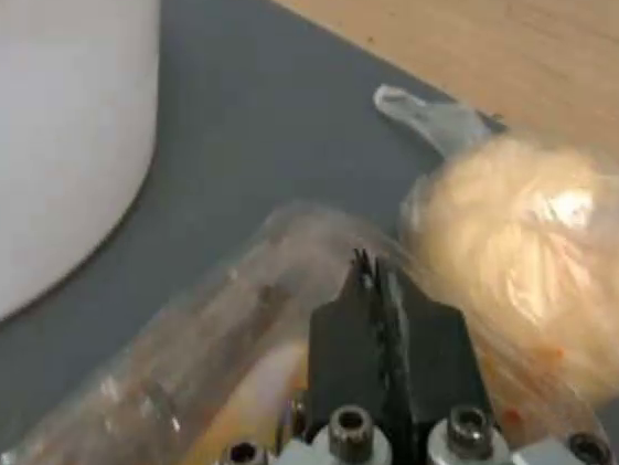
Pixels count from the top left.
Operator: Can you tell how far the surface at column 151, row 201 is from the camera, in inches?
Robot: 8.8 inches
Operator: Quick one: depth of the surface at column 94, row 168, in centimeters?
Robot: 18.4 centimeters
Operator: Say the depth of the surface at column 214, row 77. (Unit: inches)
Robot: 11.4 inches
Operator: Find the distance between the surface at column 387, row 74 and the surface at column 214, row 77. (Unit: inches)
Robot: 3.7 inches
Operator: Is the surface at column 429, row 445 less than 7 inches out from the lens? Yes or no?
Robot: yes
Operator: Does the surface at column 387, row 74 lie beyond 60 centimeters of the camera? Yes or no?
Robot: no
